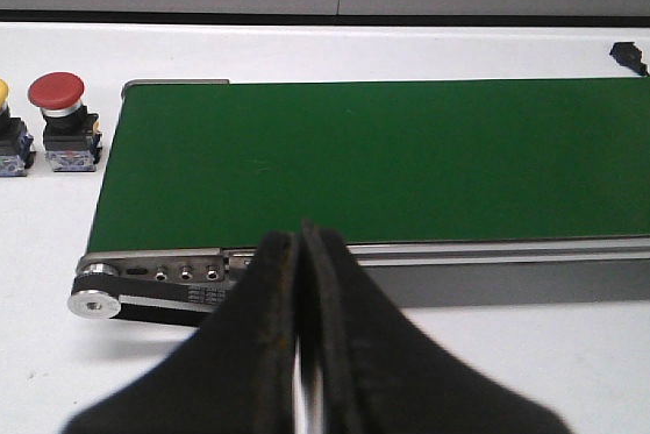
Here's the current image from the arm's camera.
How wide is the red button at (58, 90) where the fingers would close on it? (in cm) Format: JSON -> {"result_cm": 3.8}
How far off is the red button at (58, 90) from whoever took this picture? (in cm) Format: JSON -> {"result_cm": 41.5}
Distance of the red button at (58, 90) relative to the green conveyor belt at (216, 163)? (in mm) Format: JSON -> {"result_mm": 137}
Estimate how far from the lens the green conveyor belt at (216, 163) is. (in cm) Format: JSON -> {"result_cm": 37.3}
